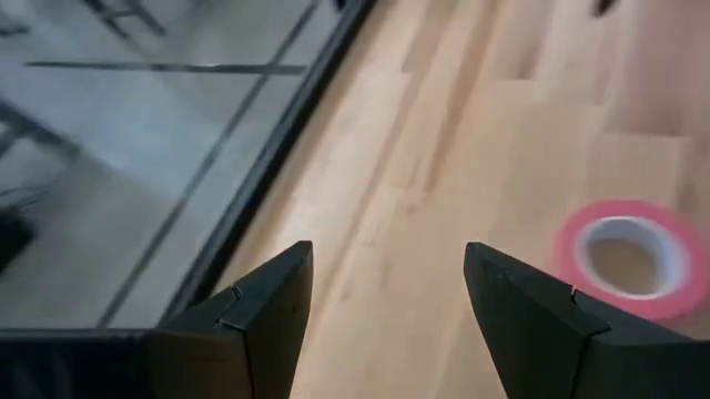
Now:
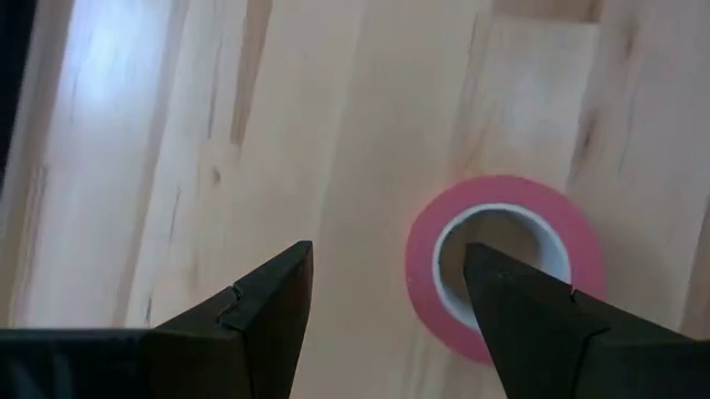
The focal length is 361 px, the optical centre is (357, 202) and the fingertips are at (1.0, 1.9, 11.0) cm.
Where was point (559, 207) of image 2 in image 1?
[668, 218]
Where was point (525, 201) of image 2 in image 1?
[642, 214]
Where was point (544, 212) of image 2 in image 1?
[657, 221]
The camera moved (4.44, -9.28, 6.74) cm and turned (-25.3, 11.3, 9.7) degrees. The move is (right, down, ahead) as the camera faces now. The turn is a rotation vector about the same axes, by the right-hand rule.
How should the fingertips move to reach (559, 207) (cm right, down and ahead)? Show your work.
In image 1: (668, 218)
Lens distortion: small
Corrected for the turn = (668, 218) rotated by (25.3, -11.3, -9.7) degrees = (571, 13)
Parallax in y = 13 - 207 = -194 px
Pixels from centre = 13 - 202 = -189 px
Depth = (focal length * move down - pixels from centre * move ahead) / parallax = (361 * (-9.28) - (-189) * 6.74) / (-194) = (-3350.08 - (-1273.86)) / (-194) = -2076.22 / (-194) = 10.7 cm
Right of the camera = (x - centre x) * depth / focal length = (559 - 357) * 10.7 / 361 = 6.0 cm
Down from the camera = (y - centre y) * depth / focal length = (207 - 202) * 10.7 / 361 = 0.1 cm
Offset = (right, down, depth) - fingertips = (6.0, 0.1, 10.7) - (1.0, 1.9, 11.0) = (5.0, -1.8, -0.3) cm
Is that point where the fingertips would close? no
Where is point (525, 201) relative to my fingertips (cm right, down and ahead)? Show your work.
In image 1: (642, 214)
Lens distortion: small
Corrected for the turn = (642, 214) rotated by (25.3, -11.3, -9.7) degrees = (549, 12)
Parallax in y = 12 - 201 = -189 px
Pixels from centre = 12 - 202 = -190 px
Depth = (focal length * move down - pixels from centre * move ahead) / parallax = (361 * (-9.28) - (-190) * 6.74) / (-189) = (-3350.08 - (-1280.6)) / (-189) = -2069.48 / (-189) = 10.9 cm
Right of the camera = (x - centre x) * depth / focal length = (525 - 357) * 10.9 / 361 = 5.1 cm
Down from the camera = (y - centre y) * depth / focal length = (201 - 202) * 10.9 / 361 = 0.0 cm
Offset = (right, down, depth) - fingertips = (5.1, 0.0, 10.9) - (1.0, 1.9, 11.0) = (4.1, -1.9, -0.1) cm
Is that point where the fingertips would close? maybe
